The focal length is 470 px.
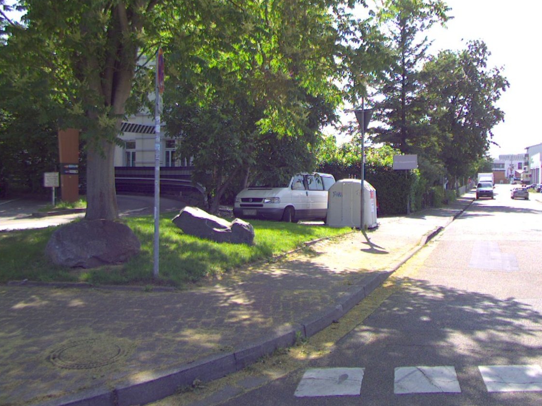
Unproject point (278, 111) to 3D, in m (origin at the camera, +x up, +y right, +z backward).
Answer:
(1.66, 0.15, -8.79)

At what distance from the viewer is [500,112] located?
38.8 meters

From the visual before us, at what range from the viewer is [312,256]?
889 centimetres

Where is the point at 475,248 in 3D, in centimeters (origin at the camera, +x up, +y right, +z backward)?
(-100, 469, -1077)

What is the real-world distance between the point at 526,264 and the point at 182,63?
7.16 m

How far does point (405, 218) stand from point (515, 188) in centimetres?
4289

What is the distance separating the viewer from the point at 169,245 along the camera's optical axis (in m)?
7.88

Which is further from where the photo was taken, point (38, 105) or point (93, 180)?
point (93, 180)

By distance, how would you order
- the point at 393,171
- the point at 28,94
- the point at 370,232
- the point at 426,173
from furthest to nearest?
the point at 426,173
the point at 393,171
the point at 370,232
the point at 28,94

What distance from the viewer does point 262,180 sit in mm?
15222

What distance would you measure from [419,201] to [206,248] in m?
23.7

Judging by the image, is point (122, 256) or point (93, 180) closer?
point (122, 256)

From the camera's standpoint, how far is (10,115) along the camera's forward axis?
19.3 meters

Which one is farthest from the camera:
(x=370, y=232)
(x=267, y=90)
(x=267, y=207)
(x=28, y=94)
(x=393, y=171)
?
(x=393, y=171)

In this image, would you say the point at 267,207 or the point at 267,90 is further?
the point at 267,207

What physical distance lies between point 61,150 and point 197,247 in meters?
11.1

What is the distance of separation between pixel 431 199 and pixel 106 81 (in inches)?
1157

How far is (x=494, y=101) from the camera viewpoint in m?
41.6

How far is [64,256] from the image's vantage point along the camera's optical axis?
6.37 meters

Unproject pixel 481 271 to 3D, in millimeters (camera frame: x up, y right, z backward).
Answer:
(-1137, 3648, -8170)

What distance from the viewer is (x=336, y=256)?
9052 mm

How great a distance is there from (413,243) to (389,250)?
6.03ft

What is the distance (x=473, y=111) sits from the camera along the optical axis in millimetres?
38974
